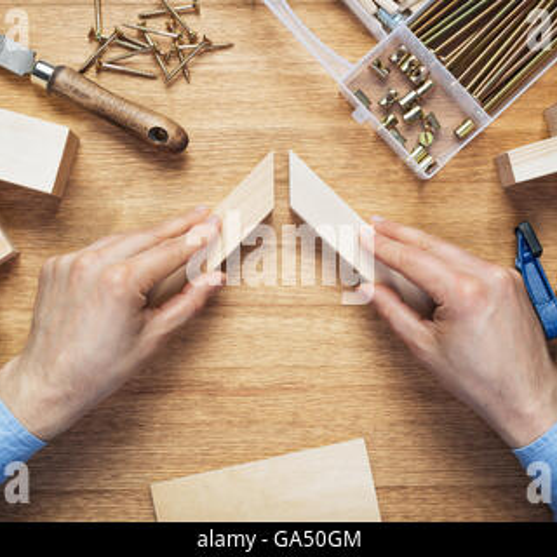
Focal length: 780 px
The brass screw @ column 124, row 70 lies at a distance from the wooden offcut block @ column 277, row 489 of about 32.6 cm.
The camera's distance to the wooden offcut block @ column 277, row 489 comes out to 56.4 cm.
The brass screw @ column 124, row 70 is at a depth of 57.6 cm.
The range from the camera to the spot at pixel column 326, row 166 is 58.1 cm.
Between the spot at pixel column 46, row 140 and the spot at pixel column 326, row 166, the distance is 20.3 cm.
